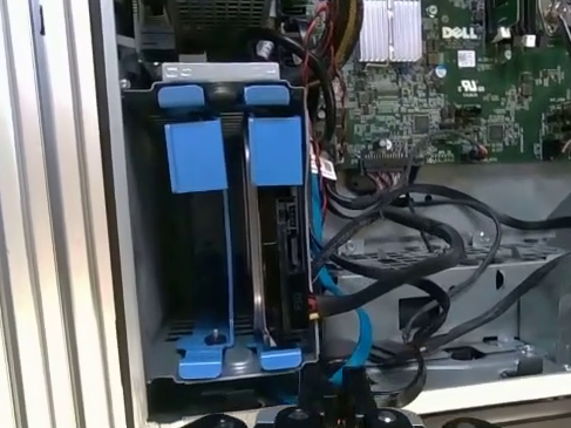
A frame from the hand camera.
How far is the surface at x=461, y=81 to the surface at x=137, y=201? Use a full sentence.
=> In the real scene, the surface at x=461, y=81 and the surface at x=137, y=201 are separated by 25.2 cm, point to point.
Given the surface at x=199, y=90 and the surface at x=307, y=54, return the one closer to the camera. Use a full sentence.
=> When the surface at x=199, y=90 and the surface at x=307, y=54 are compared by distance to the camera, the closer is the surface at x=199, y=90.
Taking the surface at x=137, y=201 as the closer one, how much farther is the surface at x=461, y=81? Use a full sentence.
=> How much farther the surface at x=461, y=81 is than the surface at x=137, y=201 from the camera: 14.8 cm.
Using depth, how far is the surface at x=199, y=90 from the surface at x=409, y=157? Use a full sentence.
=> The direct distance between the surface at x=199, y=90 and the surface at x=409, y=157 works out to 18.9 cm.
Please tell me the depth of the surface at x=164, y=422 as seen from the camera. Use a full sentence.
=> The distance between the lens and the surface at x=164, y=422 is 16.5 cm.
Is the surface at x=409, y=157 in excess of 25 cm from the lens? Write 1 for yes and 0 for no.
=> 1
